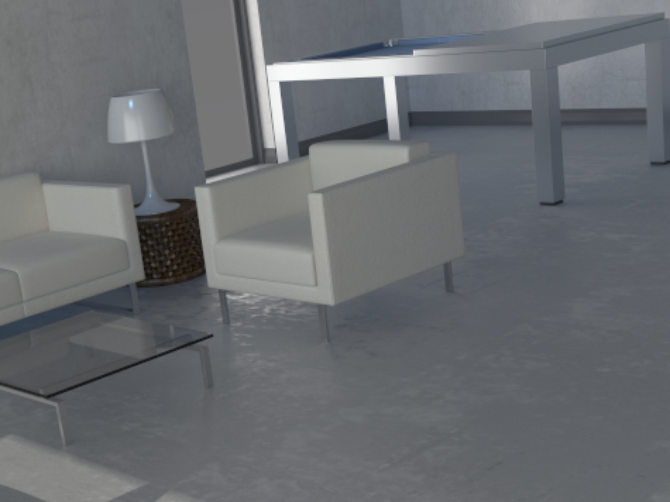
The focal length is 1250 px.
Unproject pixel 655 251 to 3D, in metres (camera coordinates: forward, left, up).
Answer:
(5.69, -1.38, -0.01)

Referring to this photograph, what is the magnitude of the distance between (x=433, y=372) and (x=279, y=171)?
1.42 m

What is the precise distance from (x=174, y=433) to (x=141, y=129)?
2.29 meters

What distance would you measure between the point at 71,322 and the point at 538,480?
2.18 meters

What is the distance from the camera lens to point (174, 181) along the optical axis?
6.76 meters

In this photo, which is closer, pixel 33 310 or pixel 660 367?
pixel 660 367

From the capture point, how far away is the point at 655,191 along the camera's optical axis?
693 cm

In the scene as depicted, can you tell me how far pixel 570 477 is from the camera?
3.44m

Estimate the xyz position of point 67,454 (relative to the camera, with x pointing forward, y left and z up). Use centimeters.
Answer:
(399, 87, -66)

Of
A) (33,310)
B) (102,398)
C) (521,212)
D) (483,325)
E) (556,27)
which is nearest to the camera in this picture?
(102,398)

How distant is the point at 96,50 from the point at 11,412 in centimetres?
247

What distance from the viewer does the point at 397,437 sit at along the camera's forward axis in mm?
3846

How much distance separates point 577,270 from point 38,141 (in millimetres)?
2638

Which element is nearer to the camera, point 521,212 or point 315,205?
point 315,205

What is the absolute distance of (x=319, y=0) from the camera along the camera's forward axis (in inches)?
383

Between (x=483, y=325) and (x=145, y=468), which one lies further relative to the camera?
(x=483, y=325)

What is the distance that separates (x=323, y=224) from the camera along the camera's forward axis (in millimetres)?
4741

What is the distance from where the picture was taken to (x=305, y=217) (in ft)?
17.6

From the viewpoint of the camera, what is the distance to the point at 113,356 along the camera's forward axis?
14.3ft

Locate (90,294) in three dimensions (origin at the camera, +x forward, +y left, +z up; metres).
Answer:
(5.42, 1.07, -0.19)

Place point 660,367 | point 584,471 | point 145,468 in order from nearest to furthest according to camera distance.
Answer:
point 584,471
point 145,468
point 660,367

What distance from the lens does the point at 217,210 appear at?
522 centimetres

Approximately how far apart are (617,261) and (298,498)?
2.58 meters
